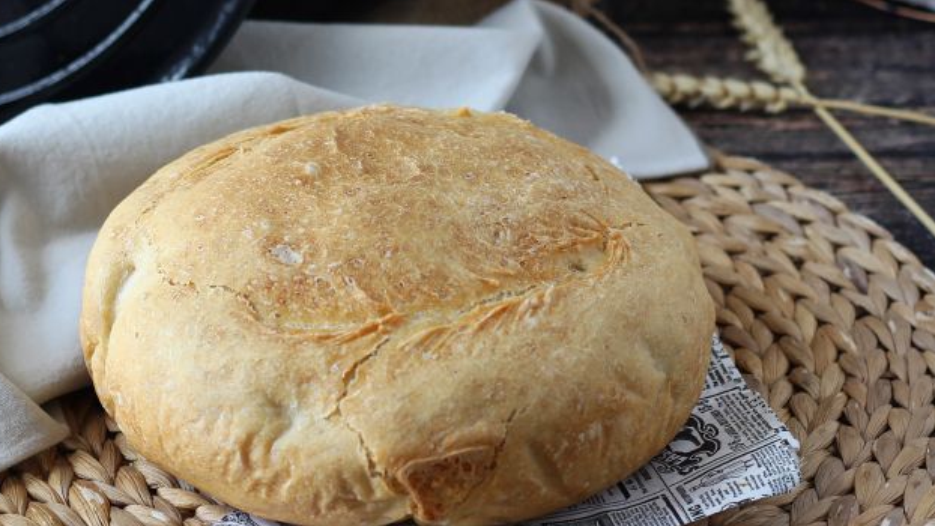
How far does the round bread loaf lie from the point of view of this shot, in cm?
61.8 centimetres
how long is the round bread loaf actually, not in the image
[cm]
19.5 centimetres
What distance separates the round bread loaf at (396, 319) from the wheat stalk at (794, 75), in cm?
31.5 centimetres
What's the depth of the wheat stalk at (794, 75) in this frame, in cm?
86.7 centimetres
